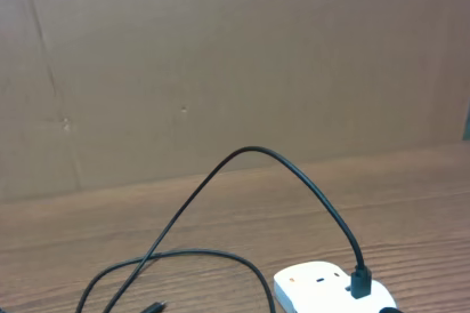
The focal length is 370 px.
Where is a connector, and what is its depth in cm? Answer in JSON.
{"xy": [362, 274], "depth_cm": 25.6}
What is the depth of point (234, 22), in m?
0.540
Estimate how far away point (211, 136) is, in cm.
61.1
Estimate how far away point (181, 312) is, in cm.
34.9
